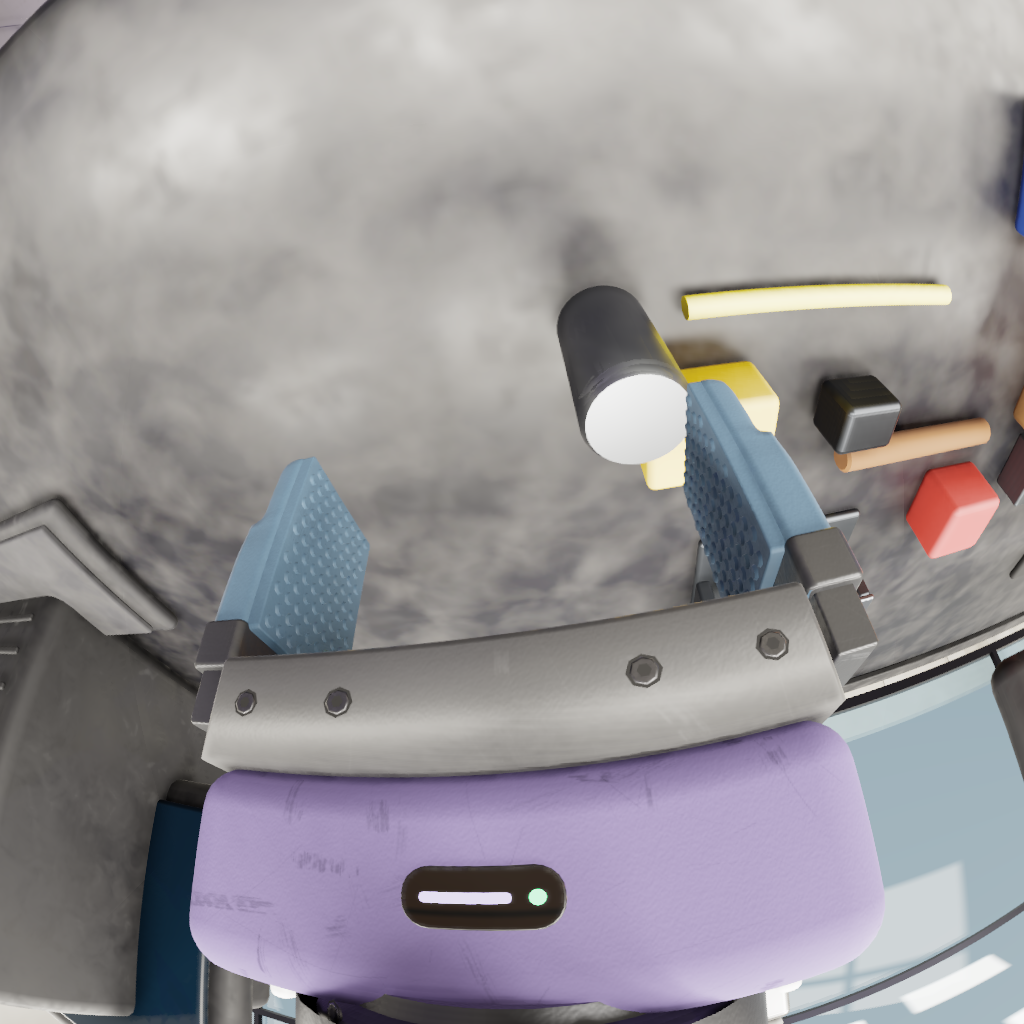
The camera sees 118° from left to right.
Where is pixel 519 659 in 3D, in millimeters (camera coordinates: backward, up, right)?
(-65, -20, 1)

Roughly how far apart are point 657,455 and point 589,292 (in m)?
0.083

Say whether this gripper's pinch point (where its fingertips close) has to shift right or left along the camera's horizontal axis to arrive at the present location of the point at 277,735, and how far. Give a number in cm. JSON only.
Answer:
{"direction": "left", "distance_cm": 3.4}

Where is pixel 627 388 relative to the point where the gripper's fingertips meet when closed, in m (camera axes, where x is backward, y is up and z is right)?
(-0.031, 0.031, 0.040)

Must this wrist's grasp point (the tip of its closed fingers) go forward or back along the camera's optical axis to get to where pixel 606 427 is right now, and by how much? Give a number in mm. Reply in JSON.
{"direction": "forward", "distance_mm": 43}

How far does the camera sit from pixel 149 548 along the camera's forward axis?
1.097 ft

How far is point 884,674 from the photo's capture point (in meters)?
0.592

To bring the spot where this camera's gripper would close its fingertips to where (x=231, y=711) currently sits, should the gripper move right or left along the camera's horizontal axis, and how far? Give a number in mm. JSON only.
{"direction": "left", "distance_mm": 44}

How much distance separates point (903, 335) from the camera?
8.59 inches

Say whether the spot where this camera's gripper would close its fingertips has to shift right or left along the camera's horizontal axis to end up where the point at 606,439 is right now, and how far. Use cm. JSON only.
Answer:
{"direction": "right", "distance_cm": 3.5}

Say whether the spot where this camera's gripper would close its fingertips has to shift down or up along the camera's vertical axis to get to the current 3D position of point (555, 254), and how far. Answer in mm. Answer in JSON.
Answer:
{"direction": "up", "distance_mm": 103}

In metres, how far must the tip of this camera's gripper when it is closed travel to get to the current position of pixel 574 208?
0.132

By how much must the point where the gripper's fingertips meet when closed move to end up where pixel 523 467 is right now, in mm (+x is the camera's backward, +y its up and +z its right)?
(-159, 15, 8)

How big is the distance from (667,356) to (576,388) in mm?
36

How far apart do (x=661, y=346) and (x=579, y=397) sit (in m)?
0.038

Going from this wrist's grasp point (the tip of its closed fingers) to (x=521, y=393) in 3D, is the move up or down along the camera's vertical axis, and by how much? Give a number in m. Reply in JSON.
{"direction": "up", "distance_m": 0.051}

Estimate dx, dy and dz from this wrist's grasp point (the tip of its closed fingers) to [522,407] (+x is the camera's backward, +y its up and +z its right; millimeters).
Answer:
(-128, 45, 7)

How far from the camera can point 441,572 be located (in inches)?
14.23

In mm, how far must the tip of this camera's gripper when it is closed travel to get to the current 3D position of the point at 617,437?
63

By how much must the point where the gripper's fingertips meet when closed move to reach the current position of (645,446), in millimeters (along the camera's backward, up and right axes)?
(-49, 14, 51)
